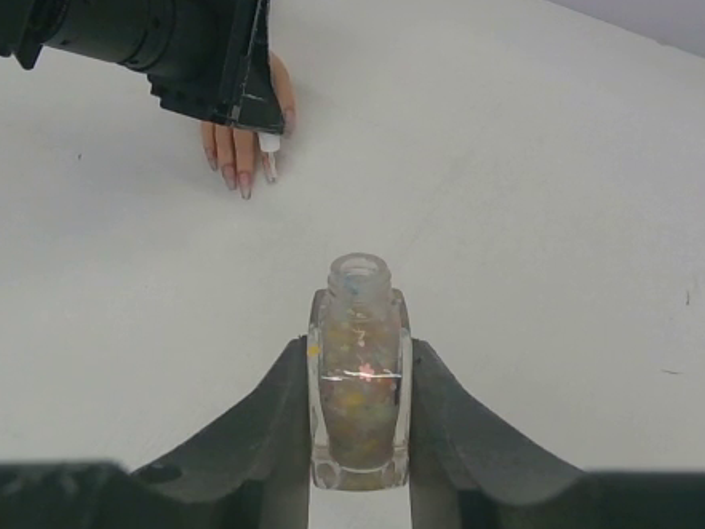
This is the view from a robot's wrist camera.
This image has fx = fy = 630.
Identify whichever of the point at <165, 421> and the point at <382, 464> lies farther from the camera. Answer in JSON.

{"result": "point at <165, 421>"}

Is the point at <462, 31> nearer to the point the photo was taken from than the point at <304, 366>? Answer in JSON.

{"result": false}

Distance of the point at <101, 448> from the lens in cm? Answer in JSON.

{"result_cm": 42.6}

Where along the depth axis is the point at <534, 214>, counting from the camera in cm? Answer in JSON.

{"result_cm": 52.6}

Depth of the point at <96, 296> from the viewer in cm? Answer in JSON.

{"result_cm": 49.0}

